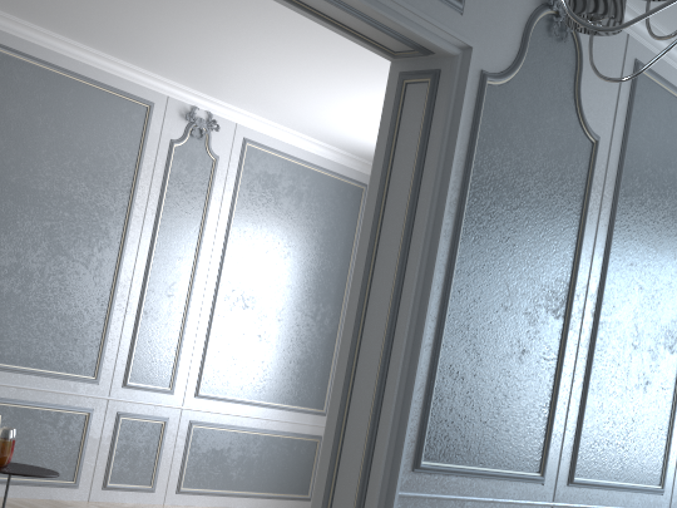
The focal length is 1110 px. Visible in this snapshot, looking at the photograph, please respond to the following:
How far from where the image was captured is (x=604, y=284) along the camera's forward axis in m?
4.61

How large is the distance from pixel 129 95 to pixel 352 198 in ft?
6.98

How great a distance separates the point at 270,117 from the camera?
789 centimetres

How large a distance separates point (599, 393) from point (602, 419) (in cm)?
12

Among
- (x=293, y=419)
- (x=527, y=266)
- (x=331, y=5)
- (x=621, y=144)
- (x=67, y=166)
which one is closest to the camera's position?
(x=331, y=5)

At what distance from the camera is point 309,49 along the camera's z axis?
611 centimetres

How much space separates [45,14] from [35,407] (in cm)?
231

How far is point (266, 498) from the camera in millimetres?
8232

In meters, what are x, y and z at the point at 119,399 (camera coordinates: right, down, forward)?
(-1.40, 0.94, 7.30)

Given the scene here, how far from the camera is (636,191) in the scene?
4.78 meters

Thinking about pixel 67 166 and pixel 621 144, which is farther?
pixel 67 166

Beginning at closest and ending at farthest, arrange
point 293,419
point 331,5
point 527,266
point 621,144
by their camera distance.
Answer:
1. point 331,5
2. point 527,266
3. point 621,144
4. point 293,419

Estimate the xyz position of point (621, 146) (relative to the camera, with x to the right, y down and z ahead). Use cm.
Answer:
(120, -46, 467)

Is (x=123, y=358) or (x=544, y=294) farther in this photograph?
(x=123, y=358)

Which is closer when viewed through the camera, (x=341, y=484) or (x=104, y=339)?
(x=341, y=484)

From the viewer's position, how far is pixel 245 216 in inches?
314

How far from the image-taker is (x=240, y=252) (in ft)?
26.1

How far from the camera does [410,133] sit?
3973 mm

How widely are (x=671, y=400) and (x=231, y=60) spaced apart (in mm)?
3231

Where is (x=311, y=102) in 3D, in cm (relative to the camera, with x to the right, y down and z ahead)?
(-17, -97, 724)

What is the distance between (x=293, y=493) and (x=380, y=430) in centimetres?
482

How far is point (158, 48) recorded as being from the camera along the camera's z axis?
6.69 m

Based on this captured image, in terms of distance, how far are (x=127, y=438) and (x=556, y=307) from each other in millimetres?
3853
